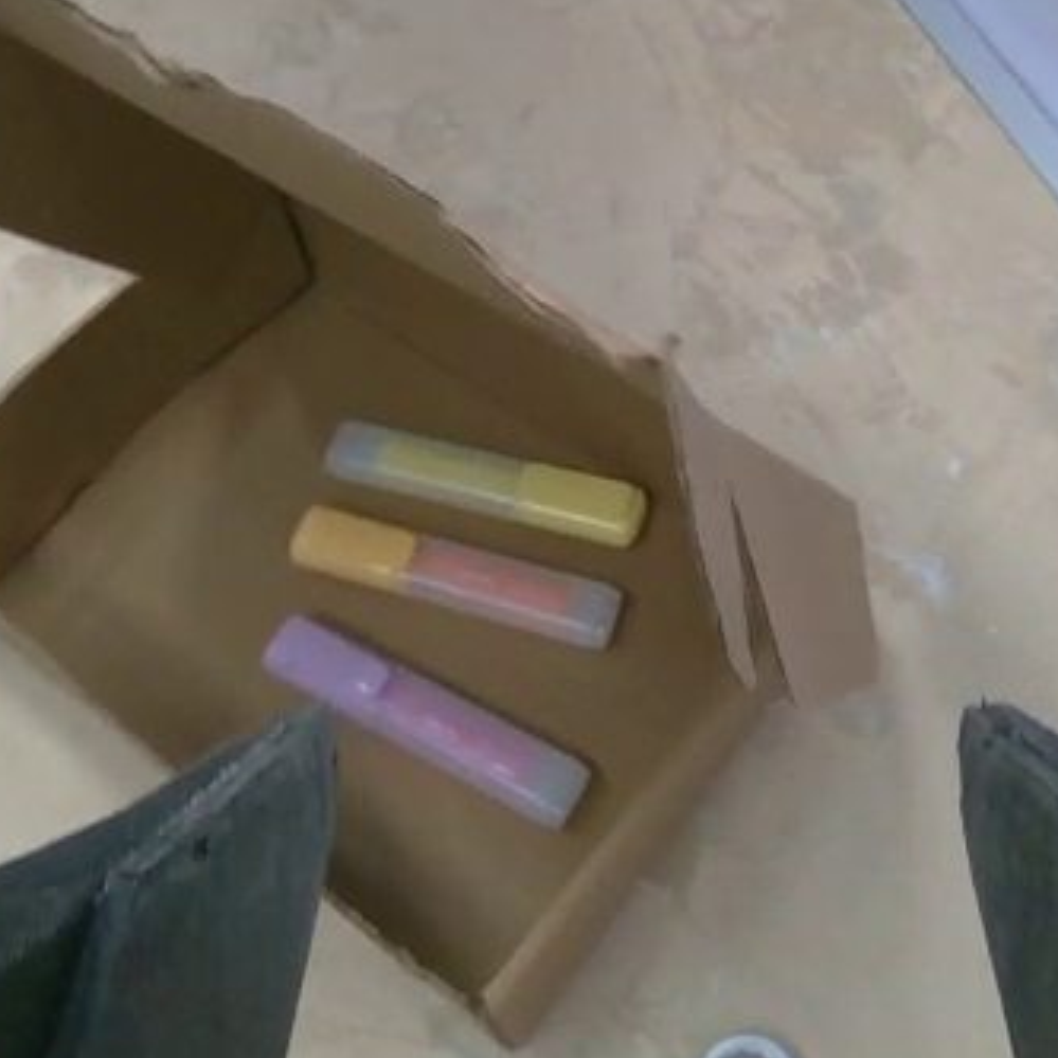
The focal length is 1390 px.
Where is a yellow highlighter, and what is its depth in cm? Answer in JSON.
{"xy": [560, 500], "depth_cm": 49.6}
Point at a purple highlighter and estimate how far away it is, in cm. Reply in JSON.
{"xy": [319, 659], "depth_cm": 46.3}
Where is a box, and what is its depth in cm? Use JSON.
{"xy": [319, 309], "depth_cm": 55.2}
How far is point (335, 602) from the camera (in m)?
0.489
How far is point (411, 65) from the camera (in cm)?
63.2
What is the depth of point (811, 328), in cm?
55.3
